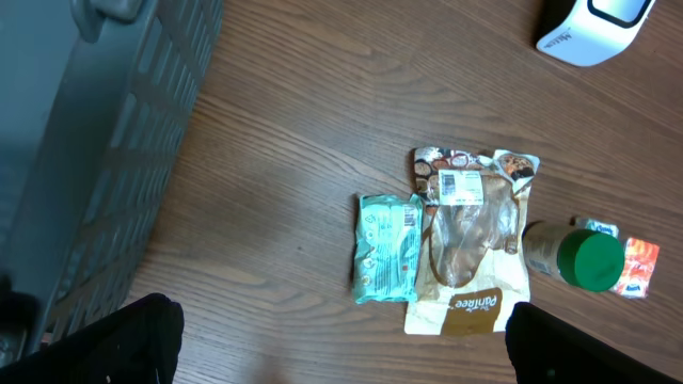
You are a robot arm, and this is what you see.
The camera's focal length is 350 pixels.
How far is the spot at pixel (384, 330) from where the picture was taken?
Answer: 41.5 centimeters
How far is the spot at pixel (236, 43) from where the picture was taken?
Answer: 36.2 centimeters
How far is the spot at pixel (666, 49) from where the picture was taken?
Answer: 47.4 centimeters
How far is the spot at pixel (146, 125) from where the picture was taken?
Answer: 18.9 centimeters
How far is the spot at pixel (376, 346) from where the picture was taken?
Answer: 41.4 centimeters
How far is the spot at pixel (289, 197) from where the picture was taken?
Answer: 38.3 centimeters
